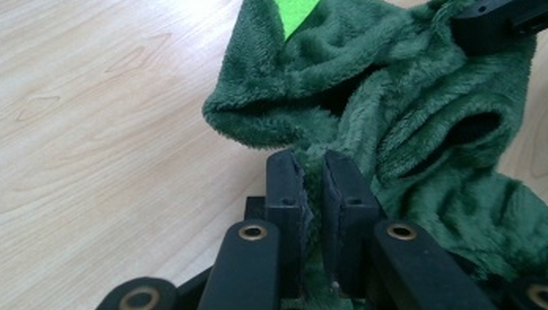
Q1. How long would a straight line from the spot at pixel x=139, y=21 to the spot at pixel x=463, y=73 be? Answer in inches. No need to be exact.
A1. Just about 10in.

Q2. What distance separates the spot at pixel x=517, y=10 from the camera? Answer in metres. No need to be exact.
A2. 0.13m or so.

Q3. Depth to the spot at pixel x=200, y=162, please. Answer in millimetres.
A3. It's about 224mm away.

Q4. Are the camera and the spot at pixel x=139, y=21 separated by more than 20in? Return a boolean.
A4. False

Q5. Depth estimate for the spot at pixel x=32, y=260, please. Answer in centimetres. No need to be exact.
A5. About 19cm from the camera.

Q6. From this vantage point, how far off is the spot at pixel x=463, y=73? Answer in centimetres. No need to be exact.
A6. The spot at pixel x=463, y=73 sits about 14cm away.

